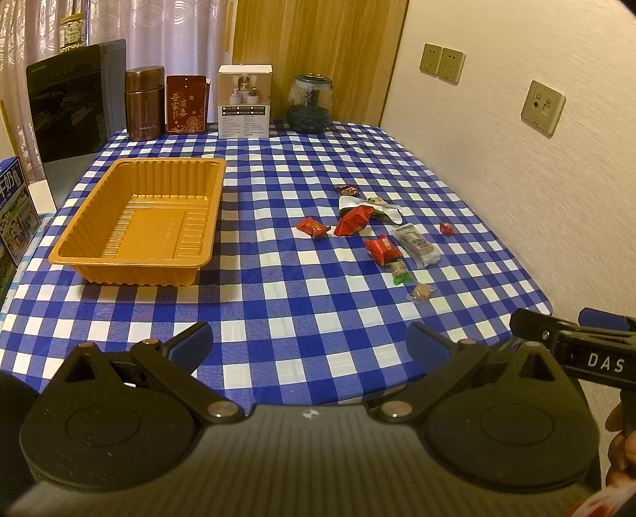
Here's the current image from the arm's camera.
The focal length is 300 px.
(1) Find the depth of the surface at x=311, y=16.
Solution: Close to 25.7 inches.
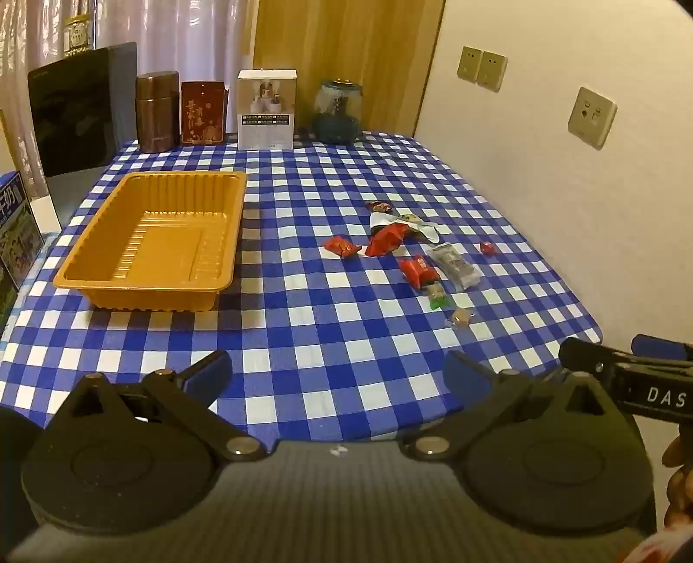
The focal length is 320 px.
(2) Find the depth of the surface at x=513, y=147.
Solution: Close to 22.9 inches.
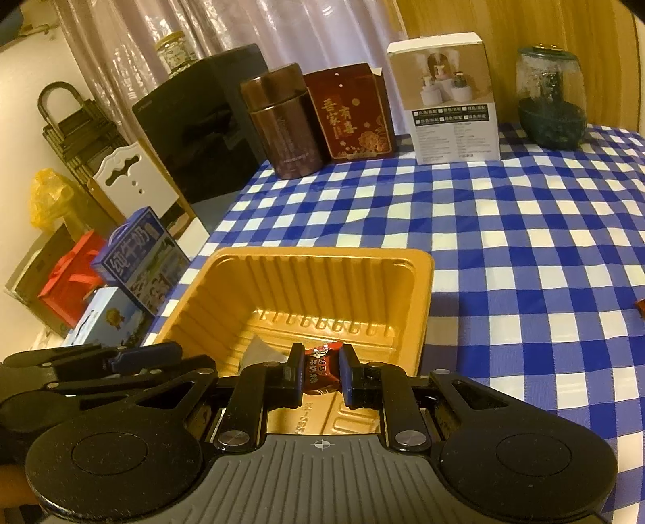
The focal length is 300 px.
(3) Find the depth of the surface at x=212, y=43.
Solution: Close to 42.0 inches.
